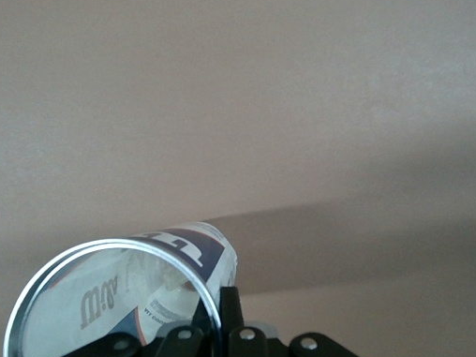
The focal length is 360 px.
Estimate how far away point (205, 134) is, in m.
0.326
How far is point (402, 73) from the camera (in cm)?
32.4
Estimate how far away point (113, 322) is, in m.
0.186
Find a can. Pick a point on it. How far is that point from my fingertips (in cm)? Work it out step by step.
Where the fingertips would meet: at (221, 322), depth ≈ 16.4 cm
Can: at (136, 284), depth ≈ 21.3 cm
Forward = object depth - fingertip depth = 21.3 - 16.4 = 4.9 cm
Right of the fingertips ≈ -5.4 cm
Down from the fingertips ≈ -0.4 cm
Straight-line distance = sqrt(forward^2 + right^2 + down^2) = sqrt(4.9^2 + (-5.4)^2 + (-0.4)^2) = 7.3 cm
